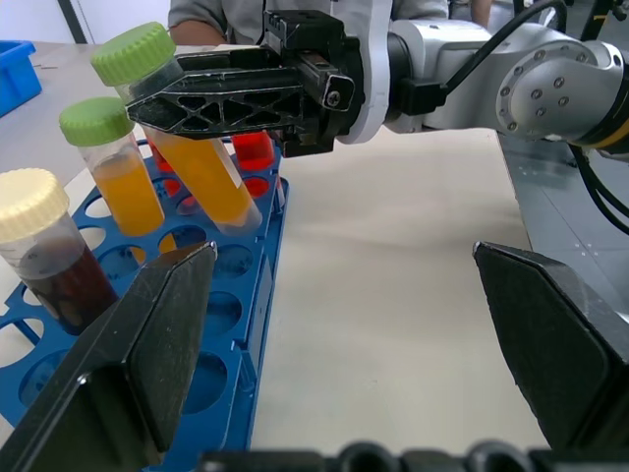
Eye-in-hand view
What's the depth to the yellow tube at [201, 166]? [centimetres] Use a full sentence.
The yellow tube at [201, 166] is at a depth of 19.1cm.
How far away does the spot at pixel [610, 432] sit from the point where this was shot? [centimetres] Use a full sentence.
Looking through the camera, the spot at pixel [610, 432] is about 6.2cm away.
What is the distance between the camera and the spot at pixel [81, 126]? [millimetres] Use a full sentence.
Relative to the camera, the spot at pixel [81, 126] sits at a depth of 182mm.
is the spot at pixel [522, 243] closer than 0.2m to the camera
no
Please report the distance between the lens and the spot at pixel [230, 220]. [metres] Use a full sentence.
In camera coordinates, the spot at pixel [230, 220] has a depth of 0.221m.
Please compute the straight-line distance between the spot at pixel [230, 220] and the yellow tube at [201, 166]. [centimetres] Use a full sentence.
distance from the spot at pixel [230, 220] to the yellow tube at [201, 166] is roughly 4.0cm
